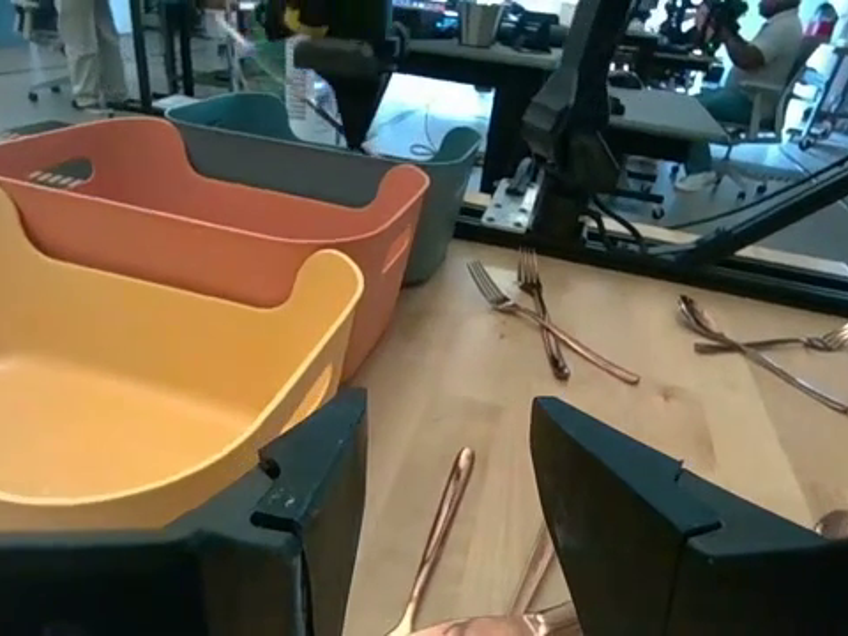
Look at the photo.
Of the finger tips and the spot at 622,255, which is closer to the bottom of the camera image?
The finger tips are nearer the bottom of the camera image than the spot at 622,255.
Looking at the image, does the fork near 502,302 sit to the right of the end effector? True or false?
true
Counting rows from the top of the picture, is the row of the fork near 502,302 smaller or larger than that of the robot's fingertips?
The row number is smaller for the fork near 502,302.
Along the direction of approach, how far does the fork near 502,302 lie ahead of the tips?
388 mm along the approach axis.
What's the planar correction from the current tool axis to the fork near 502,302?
Move the gripper 69 mm right and 100 mm down.
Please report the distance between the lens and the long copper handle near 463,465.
332 mm, roughly.
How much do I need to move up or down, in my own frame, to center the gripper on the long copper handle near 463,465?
Roughly 135 mm down.
